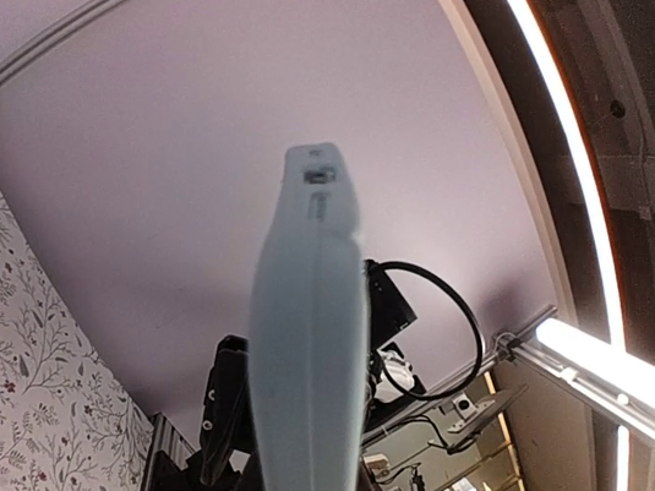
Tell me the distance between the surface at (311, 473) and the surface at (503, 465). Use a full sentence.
Between the surface at (311, 473) and the surface at (503, 465), the distance is 6.253 m.
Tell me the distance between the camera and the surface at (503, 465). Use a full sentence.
The surface at (503, 465) lies at roughly 4.929 m from the camera.
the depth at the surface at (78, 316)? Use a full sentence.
The surface at (78, 316) has a depth from the camera of 0.671 m.
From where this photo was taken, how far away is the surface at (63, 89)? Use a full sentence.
From where the picture was taken, the surface at (63, 89) is about 0.610 m away.
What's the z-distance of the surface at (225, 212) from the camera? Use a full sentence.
Measured from the camera, the surface at (225, 212) is 0.725 m away.
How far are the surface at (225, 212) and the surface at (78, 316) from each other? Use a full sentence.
The vector from the surface at (225, 212) to the surface at (78, 316) has a length of 0.342 m.
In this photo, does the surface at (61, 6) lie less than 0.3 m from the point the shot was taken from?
no
